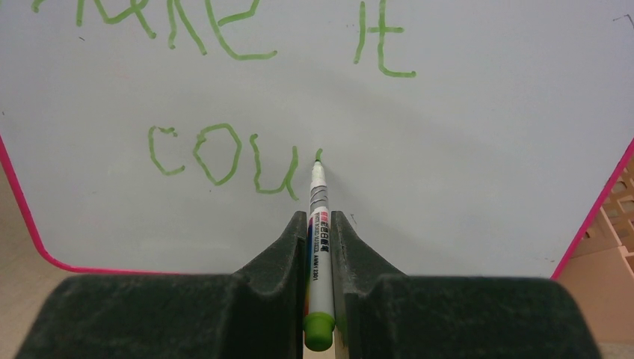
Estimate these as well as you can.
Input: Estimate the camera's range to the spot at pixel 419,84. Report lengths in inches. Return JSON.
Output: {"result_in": 7.7}
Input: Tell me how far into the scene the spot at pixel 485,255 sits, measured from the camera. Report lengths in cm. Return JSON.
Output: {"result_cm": 26.3}
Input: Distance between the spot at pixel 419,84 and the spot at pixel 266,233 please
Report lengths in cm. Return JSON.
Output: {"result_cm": 14.9}
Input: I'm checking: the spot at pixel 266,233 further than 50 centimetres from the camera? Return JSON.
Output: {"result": false}
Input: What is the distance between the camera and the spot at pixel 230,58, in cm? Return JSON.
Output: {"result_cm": 18.7}
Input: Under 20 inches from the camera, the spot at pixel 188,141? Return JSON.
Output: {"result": true}
